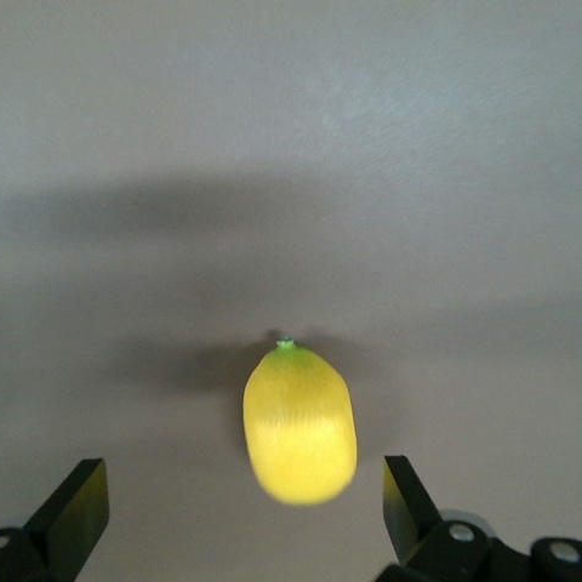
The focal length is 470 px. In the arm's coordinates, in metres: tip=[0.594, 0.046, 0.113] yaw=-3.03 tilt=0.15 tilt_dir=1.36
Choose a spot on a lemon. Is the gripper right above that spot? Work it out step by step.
Lemon: at (298, 422)
Going straight down, the gripper lands at: (263, 359)
Gap right in the image ~ 0.019 m
Gap up in the image ~ -0.020 m
Image right, in the arm's axes = (cos(yaw), sin(yaw)) = (cos(-3.03), sin(-3.03)) = (-0.994, -0.111)
Image up, in the arm's axes = (-sin(yaw), cos(yaw)) = (0.111, -0.994)
Move = gap right * image right + gap up * image up = 0.019 * (-0.994, -0.111) + (-0.020) * (0.111, -0.994) = (-0.021, 0.018) m
Target = tip + move = (0.594, 0.046) + (-0.021, 0.018) = (0.573, 0.064) m
Length of the move = sqrt((-0.021)**2 + 0.018**2) = 0.028 m
Lined up (within 0.02 m)? 0.028 >= 0.02, so no
